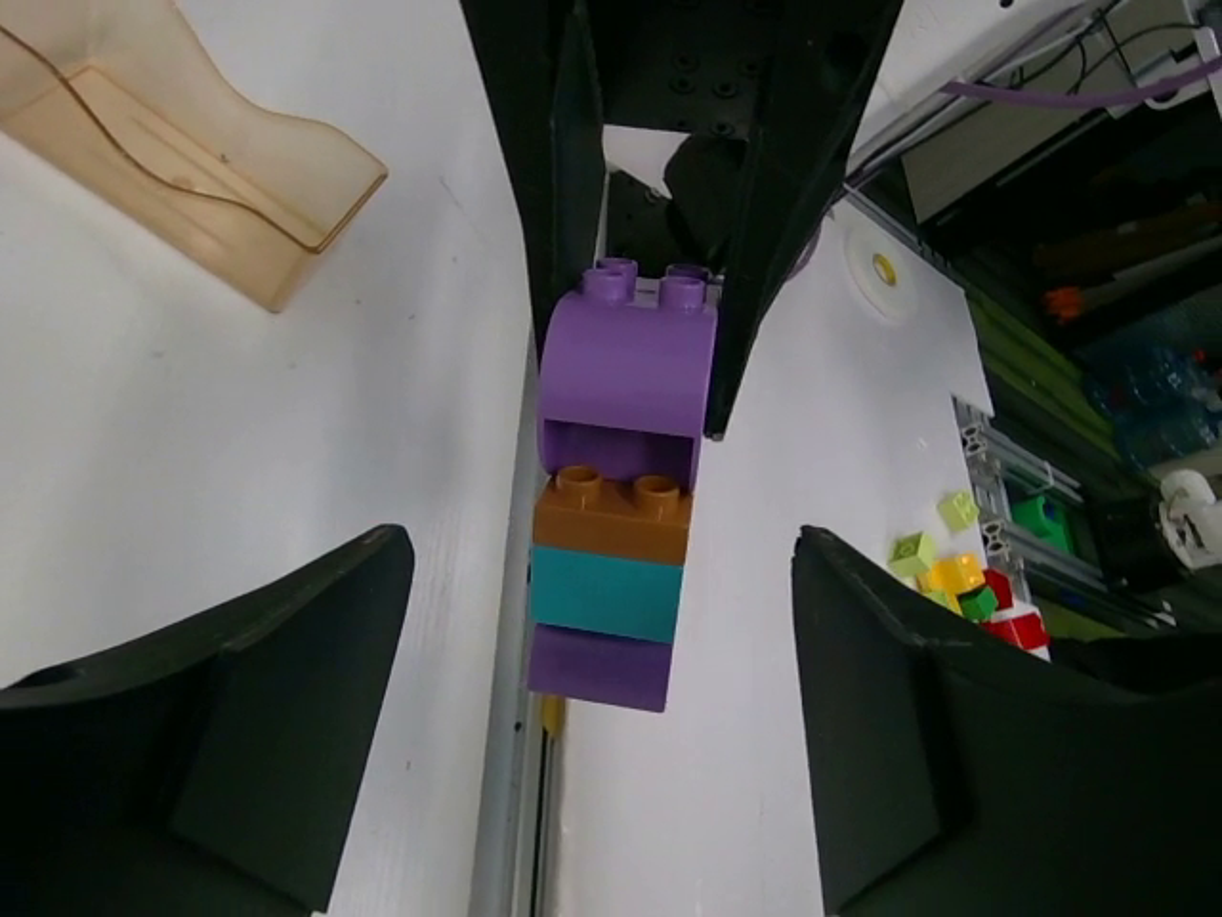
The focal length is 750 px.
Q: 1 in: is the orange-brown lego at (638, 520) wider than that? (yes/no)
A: No
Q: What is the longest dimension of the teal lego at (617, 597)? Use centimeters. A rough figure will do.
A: Approx. 3 cm
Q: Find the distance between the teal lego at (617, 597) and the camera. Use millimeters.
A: Approx. 158 mm
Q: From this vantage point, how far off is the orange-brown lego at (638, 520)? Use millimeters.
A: Approx. 150 mm
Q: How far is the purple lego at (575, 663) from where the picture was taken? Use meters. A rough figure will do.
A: Approx. 0.17 m
